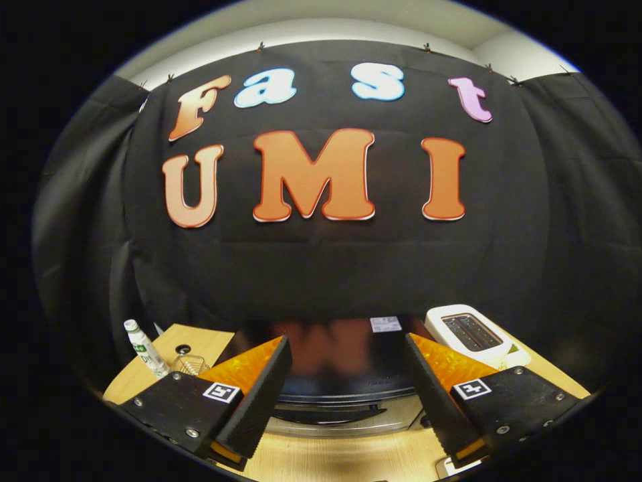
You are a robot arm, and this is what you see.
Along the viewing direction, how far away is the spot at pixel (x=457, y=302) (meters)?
0.611 m.

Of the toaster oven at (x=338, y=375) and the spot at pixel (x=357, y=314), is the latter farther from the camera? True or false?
True.

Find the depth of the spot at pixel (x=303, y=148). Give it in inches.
23.0 in.

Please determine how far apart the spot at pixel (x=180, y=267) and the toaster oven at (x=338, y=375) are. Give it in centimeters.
74.3 cm.

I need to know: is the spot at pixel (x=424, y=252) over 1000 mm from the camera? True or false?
False.

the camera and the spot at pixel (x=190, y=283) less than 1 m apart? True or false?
True.

